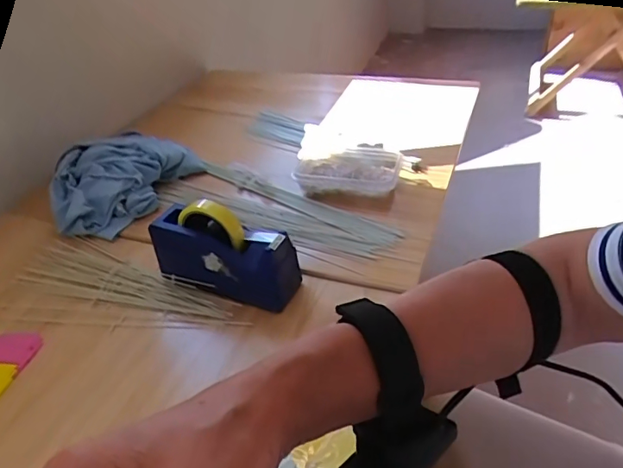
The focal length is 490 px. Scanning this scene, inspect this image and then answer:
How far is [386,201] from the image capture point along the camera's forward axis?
79.7 cm

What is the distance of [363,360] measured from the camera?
9.29 inches

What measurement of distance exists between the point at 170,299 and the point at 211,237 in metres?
0.118

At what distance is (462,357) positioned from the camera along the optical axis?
0.272 meters

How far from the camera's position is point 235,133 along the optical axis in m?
1.129

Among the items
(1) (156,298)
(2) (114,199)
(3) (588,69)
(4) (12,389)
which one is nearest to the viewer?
(4) (12,389)

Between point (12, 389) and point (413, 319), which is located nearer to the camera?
point (413, 319)

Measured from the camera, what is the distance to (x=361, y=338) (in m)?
0.242

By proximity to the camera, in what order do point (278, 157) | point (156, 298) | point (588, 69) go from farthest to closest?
point (588, 69) > point (278, 157) > point (156, 298)

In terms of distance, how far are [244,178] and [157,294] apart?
31.6 cm

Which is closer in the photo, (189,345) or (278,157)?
(189,345)

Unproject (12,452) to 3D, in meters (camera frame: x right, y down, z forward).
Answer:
(-0.317, 0.231, 0.517)

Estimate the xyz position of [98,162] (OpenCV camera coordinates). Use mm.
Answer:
(-389, -130, 889)

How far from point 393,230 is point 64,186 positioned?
0.582 metres

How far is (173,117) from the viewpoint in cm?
125.5

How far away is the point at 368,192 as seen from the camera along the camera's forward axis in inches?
31.69

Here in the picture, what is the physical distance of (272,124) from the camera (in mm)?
1064

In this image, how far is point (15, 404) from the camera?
22.28 inches

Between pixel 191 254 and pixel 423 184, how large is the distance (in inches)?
16.69

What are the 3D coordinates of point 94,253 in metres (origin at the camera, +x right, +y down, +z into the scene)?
(-0.348, 0.031, 0.781)

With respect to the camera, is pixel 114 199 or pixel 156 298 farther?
pixel 114 199

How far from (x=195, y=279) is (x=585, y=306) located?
0.516 metres

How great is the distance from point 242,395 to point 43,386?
1.630 feet
